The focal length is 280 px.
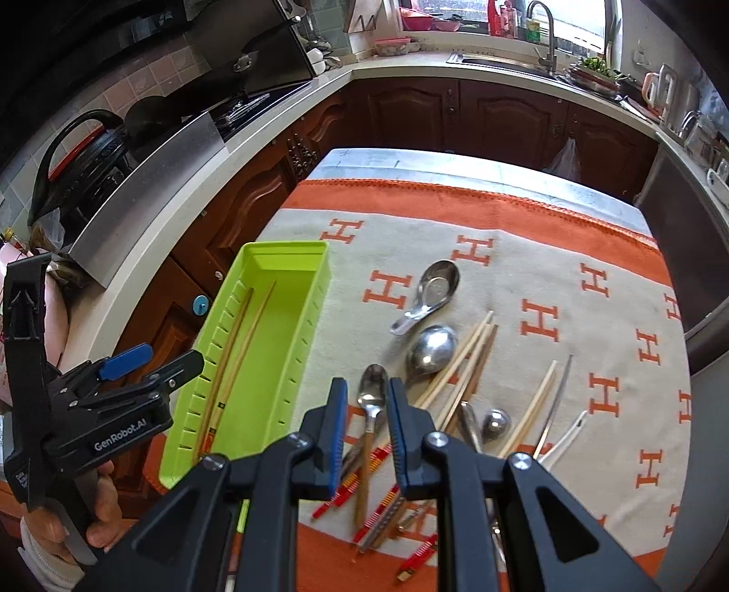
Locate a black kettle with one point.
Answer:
(82,154)

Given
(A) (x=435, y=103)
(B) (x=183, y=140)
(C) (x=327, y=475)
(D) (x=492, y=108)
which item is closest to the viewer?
(C) (x=327, y=475)

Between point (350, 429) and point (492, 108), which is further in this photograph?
point (492, 108)

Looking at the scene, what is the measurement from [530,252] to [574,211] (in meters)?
0.157

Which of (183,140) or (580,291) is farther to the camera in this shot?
(183,140)

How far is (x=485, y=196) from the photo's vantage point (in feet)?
1.180

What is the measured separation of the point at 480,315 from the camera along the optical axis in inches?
10.77

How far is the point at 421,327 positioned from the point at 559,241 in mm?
239

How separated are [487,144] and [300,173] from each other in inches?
24.86

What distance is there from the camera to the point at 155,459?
239 millimetres

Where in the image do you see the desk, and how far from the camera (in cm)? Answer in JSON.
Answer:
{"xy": [410, 164], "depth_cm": 43.8}

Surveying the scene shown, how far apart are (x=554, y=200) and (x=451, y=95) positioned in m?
0.592

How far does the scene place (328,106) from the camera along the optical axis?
25.19 inches

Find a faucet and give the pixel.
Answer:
(552, 39)

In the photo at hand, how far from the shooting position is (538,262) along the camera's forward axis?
293mm

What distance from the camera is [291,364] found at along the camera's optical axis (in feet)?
0.782

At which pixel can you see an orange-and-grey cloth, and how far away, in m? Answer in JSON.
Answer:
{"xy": [523, 273], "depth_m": 0.289}

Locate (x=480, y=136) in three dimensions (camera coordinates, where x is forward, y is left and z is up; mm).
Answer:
(742, -383, 595)

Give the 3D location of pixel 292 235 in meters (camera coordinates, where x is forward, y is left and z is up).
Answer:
(0.380, 0.106, 0.113)

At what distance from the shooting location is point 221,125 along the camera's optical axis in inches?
18.06

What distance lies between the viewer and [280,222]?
1.321 ft
